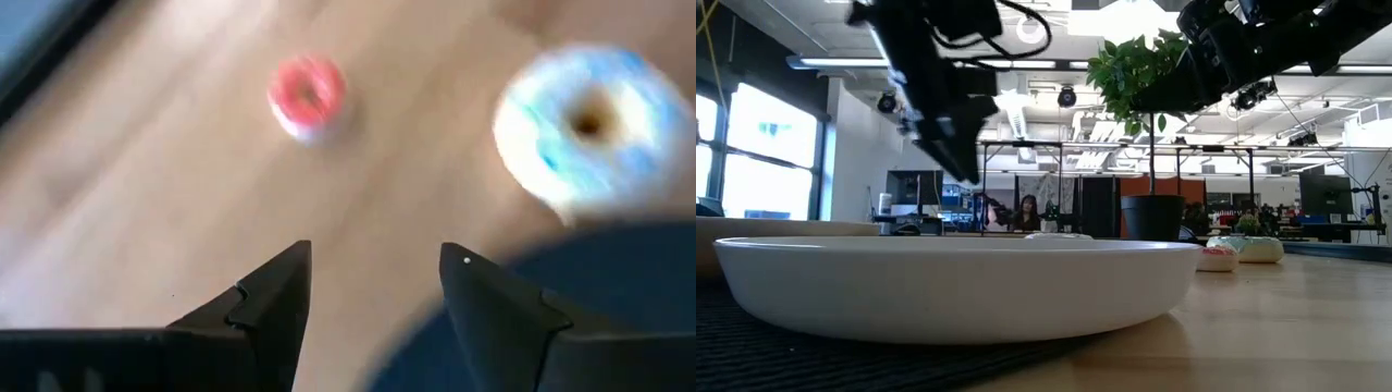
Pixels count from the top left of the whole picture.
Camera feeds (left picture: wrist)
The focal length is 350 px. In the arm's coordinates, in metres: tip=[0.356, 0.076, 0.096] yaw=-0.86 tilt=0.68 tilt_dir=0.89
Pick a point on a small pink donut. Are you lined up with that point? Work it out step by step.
Small pink donut: pixel (307, 96)
Going straight down, the gripper lands at: (393, 284)
Gap right in the picture ~ -0.046 m
Gap up in the picture ~ 0.109 m
Picture right, in the arm's axes = (cos(yaw), sin(yaw)) = (cos(-0.86), sin(-0.86)) = (0.652, -0.758)
Picture up, in the arm's axes = (-sin(yaw), cos(yaw)) = (0.758, 0.652)
Move = gap right * picture right + gap up * picture up = -0.046 * (0.652, -0.758) + 0.109 * (0.758, 0.652) = (0.053, 0.106) m
Target = tip + move = (0.356, 0.076) + (0.053, 0.106) = (0.409, 0.182) m
Length of the move = sqrt(0.053**2 + 0.106**2) = 0.119 m
Lined up (within 0.02 m)? 0.119 >= 0.02, so no
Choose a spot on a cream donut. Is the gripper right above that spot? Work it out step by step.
Cream donut: pixel (587, 121)
Going straight down, the gripper lands at: (393, 284)
Gap right in the picture ~ 0.102 m
Gap up in the picture ~ 0.076 m
Picture right, in the arm's axes = (cos(yaw), sin(yaw)) = (cos(-0.86), sin(-0.86)) = (0.652, -0.758)
Picture up, in the arm's axes = (-sin(yaw), cos(yaw)) = (0.758, 0.652)
Move = gap right * picture right + gap up * picture up = 0.102 * (0.652, -0.758) + 0.076 * (0.758, 0.652) = (0.124, -0.028) m
Target = tip + move = (0.356, 0.076) + (0.124, -0.028) = (0.480, 0.048) m
Length of the move = sqrt(0.124**2 + (-0.028)**2) = 0.127 m
Lined up (within 0.02 m)? 0.127 >= 0.02, so no
